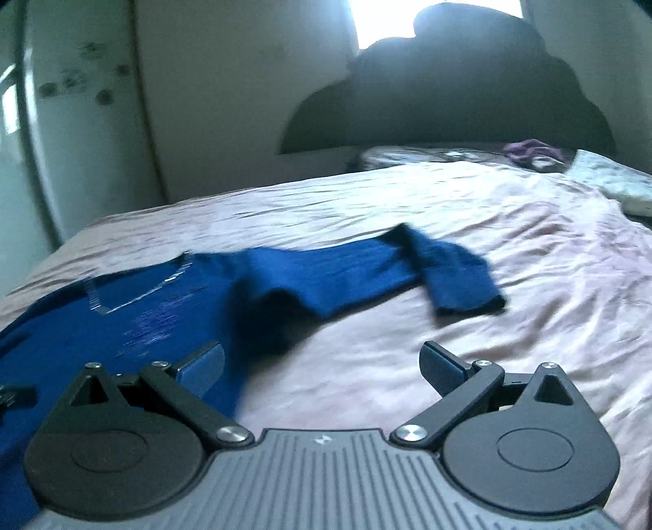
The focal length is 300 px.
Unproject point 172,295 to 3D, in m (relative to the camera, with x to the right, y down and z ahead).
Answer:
(-0.156, 0.023, 0.288)

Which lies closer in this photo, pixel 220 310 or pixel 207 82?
pixel 220 310

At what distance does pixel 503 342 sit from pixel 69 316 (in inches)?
17.47

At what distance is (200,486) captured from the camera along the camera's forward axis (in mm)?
39

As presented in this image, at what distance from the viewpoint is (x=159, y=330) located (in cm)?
23.7

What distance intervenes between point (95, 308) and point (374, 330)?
31.3cm

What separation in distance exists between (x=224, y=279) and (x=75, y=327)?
0.629 feet

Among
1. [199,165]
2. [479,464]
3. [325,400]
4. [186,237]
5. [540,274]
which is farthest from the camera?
[199,165]

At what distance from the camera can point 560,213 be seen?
13.43 inches

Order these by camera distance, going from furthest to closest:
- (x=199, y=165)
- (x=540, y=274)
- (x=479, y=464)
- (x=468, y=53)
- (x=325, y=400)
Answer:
(x=199, y=165)
(x=468, y=53)
(x=540, y=274)
(x=325, y=400)
(x=479, y=464)

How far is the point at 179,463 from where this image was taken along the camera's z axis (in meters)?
0.044

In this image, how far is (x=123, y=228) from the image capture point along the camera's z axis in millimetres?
604

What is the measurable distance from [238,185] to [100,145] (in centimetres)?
76.5

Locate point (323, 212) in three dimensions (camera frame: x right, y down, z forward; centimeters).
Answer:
(0.1, -9.3, 46.5)

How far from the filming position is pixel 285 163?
4.778 ft

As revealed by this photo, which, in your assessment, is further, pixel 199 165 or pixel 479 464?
pixel 199 165

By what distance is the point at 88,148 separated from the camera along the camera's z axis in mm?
936

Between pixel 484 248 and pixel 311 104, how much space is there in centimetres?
129.9

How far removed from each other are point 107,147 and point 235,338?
4.625ft

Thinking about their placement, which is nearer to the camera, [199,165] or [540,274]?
[540,274]

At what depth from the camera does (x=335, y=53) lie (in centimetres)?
117.5

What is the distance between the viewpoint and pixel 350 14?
1.068 meters

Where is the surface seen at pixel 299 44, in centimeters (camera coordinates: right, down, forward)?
(-11.1, -109.6, 116.0)
